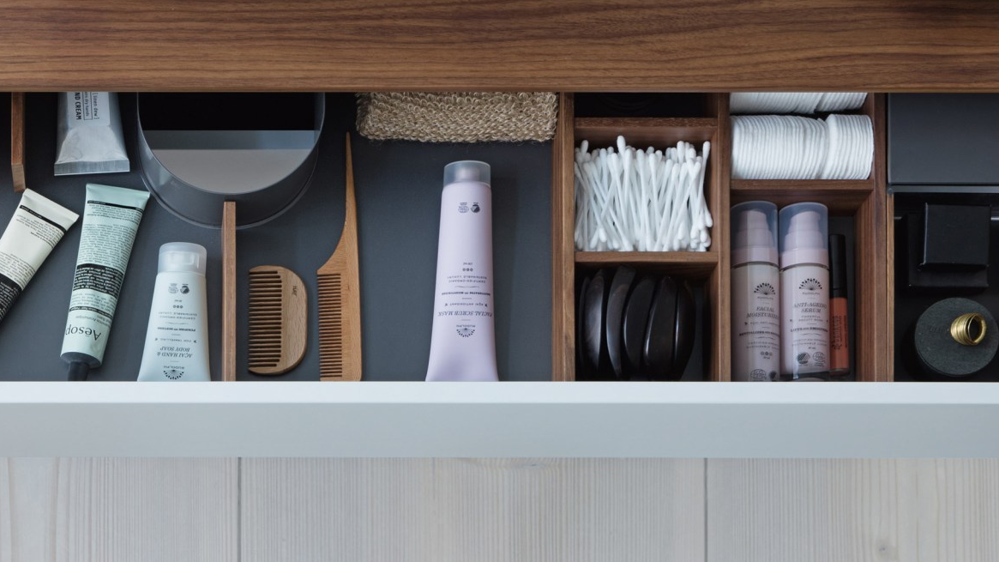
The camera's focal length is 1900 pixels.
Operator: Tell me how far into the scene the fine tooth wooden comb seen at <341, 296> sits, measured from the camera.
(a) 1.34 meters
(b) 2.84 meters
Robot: a
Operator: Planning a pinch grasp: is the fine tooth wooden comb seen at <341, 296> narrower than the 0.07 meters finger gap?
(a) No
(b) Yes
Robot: b
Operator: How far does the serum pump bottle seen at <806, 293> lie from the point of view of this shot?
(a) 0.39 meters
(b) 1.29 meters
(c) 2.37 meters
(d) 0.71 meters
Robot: b
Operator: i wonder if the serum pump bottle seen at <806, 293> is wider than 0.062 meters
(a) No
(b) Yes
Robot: a
